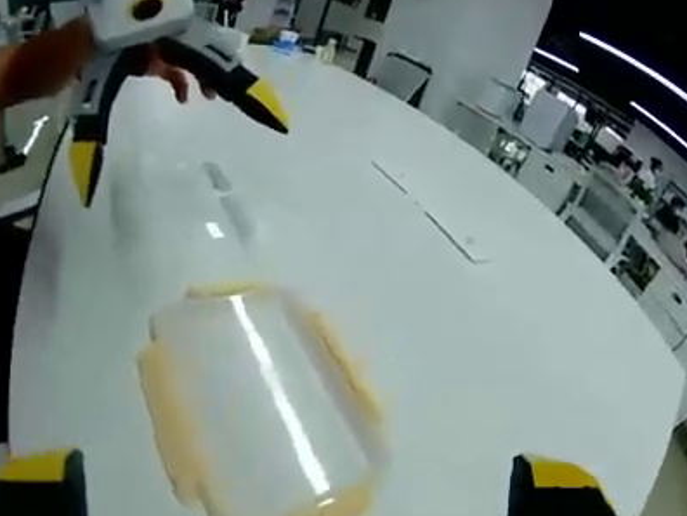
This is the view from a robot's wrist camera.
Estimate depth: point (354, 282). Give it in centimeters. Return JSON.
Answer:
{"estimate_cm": 40.0}
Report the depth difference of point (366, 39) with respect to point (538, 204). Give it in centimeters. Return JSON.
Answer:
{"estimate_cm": 260.8}
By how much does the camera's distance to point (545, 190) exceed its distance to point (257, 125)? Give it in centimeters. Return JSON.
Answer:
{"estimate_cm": 148.9}
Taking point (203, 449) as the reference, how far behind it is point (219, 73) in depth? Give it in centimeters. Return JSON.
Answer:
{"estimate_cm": 5.0}
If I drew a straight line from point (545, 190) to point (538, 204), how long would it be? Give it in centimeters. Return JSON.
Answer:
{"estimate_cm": 148.8}
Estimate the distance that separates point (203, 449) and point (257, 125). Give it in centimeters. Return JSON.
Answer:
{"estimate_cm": 63.8}
